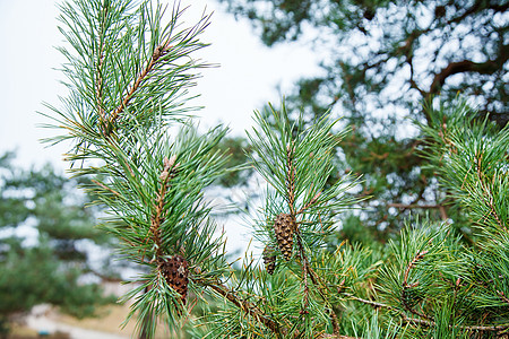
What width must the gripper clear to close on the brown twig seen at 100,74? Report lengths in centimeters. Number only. 0.5
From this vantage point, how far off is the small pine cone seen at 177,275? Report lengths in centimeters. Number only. 38.0
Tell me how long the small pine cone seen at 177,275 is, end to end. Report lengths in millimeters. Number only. 45
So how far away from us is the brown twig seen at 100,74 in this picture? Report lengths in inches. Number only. 17.4
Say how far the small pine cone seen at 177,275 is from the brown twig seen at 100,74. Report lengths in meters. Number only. 0.227
